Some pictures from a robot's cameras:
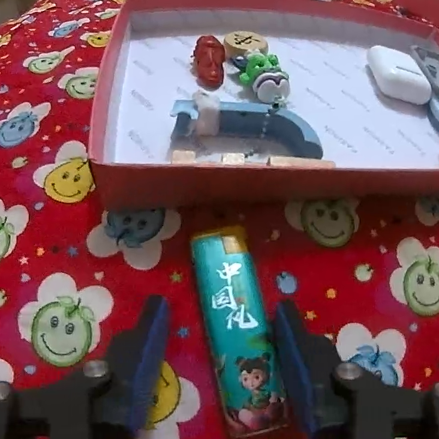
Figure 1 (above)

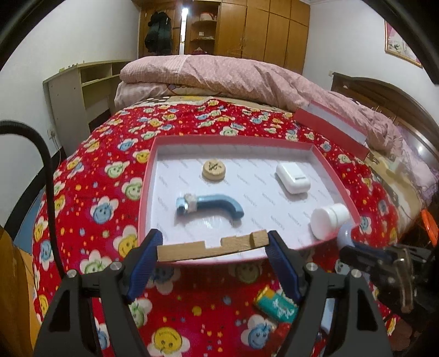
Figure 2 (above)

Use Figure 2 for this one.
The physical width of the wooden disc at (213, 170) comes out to 3.1 centimeters.
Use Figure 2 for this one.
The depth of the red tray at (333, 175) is 22.7 centimeters.
